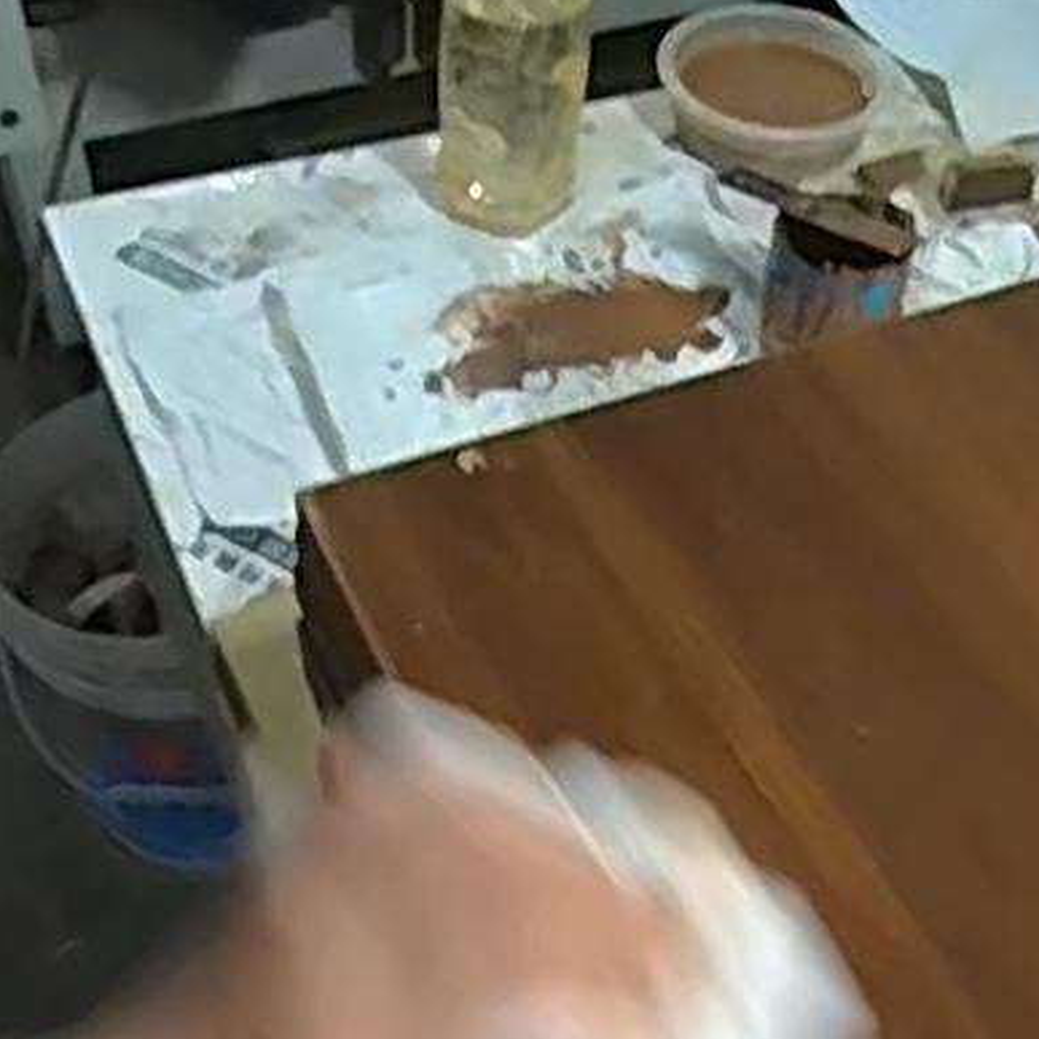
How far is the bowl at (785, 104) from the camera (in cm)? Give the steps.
Endpoints: (657, 76), (887, 76)
Physical size ≈ 12.9 cm
Apparent size = 887 − 657 = 230 px
Focal length ≈ 1710 px
Distance = focal length × physical size ÷ apparent size = 1710 × 12.9 ÷ 230 = 95.9 cm
